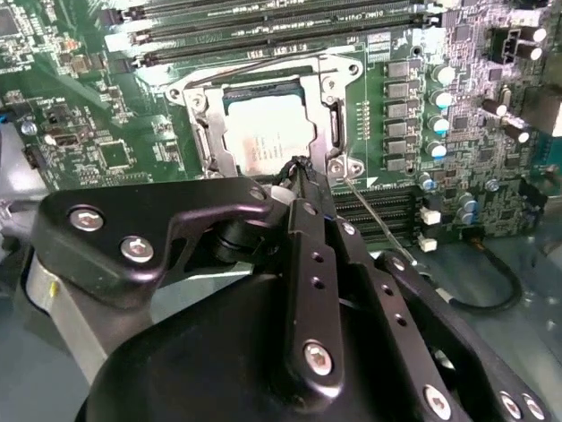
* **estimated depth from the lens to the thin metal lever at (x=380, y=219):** 22.7 centimeters
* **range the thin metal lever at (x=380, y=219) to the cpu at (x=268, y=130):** 9.3 centimeters
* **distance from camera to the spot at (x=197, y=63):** 18.0 centimeters
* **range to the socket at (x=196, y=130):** 19.4 centimeters
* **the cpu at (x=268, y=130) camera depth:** 19.1 centimeters
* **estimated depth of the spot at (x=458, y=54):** 17.8 centimeters
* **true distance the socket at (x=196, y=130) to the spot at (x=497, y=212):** 19.4 centimeters
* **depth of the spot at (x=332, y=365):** 6.5 centimeters
